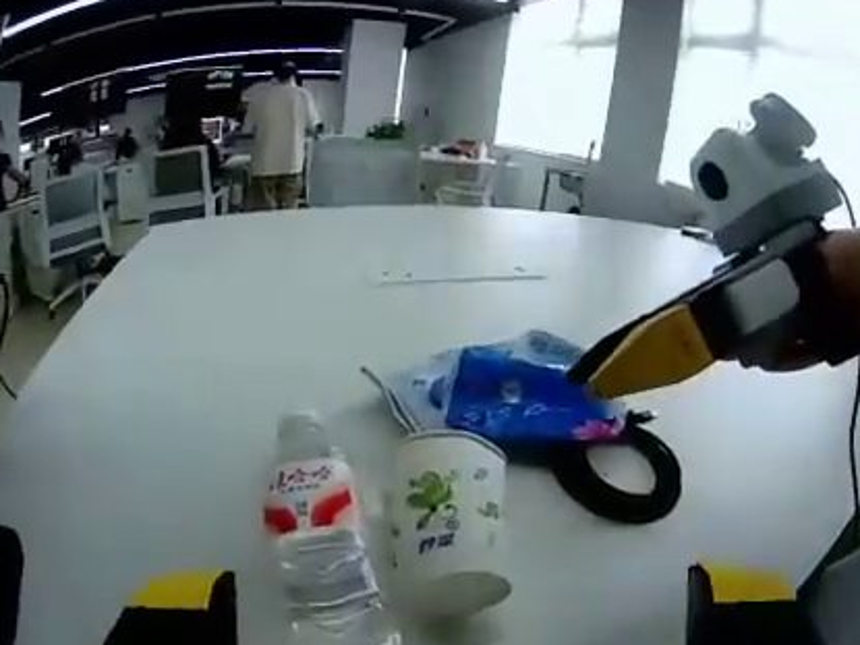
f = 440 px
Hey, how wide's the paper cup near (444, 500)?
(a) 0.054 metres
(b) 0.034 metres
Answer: (a) 0.054 metres
